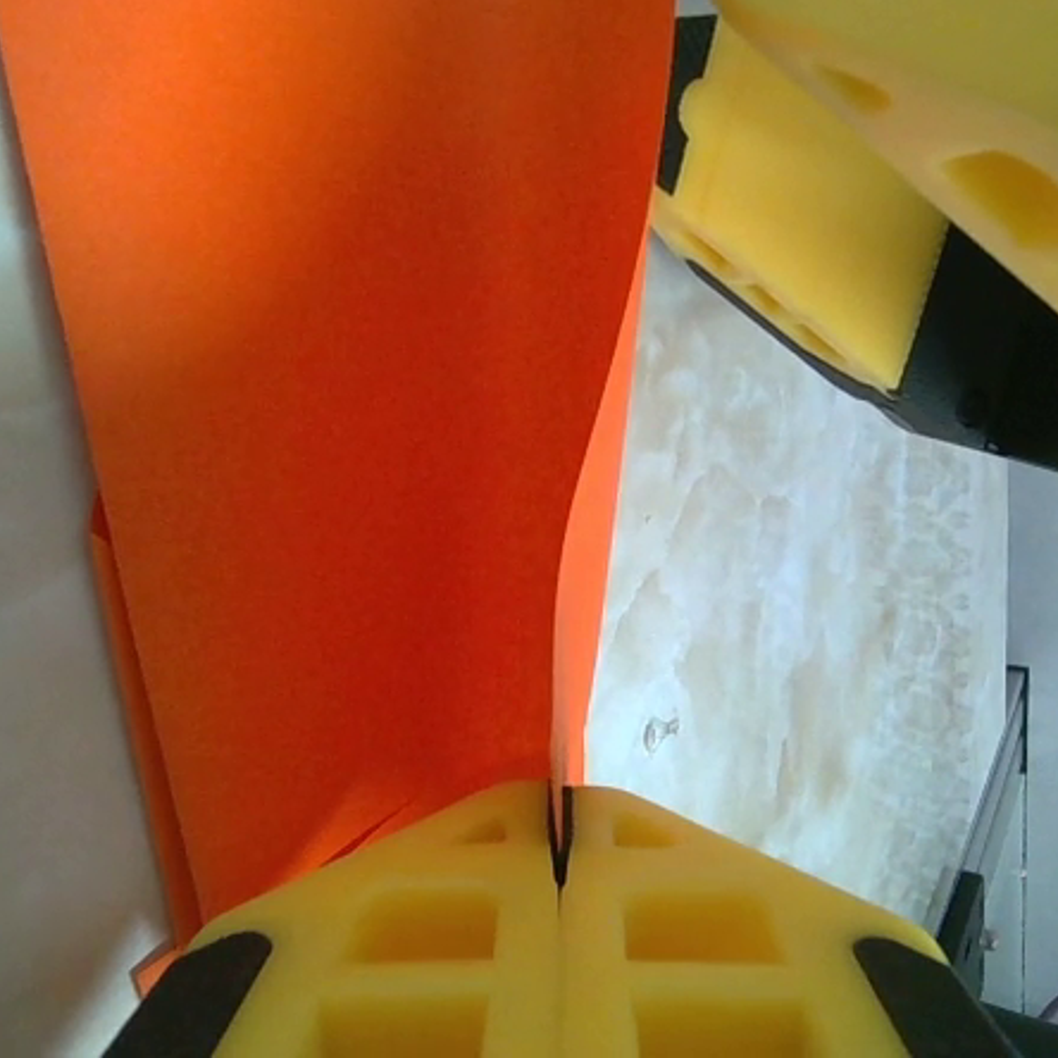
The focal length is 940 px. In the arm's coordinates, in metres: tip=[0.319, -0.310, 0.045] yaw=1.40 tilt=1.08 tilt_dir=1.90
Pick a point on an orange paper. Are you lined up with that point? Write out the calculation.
Orange paper: at (339, 151)
Spot straight below the gripper: (359, 787)
Offset right in the picture ≈ -0.005 m
Offset up in the picture ≈ 0.071 m
Picture right, in the arm's axes = (cos(yaw), sin(yaw)) = (cos(1.40), sin(1.40)) = (0.170, 0.985)
Picture up, in the arm's axes = (-sin(yaw), cos(yaw)) = (-0.985, 0.170)
Move = offset right × picture right + offset up × picture up = -0.005 × (0.170, 0.985) + 0.071 × (-0.985, 0.170) = (-0.071, 0.007) m
Target = tip + move = (0.319, -0.310) + (-0.071, 0.007) = (0.248, -0.303) m
Length of the move = √((-0.071)² + 0.007²) = 0.071 m
Lined up (within 0.02 m)? 0.071 ≥ 0.02, so no
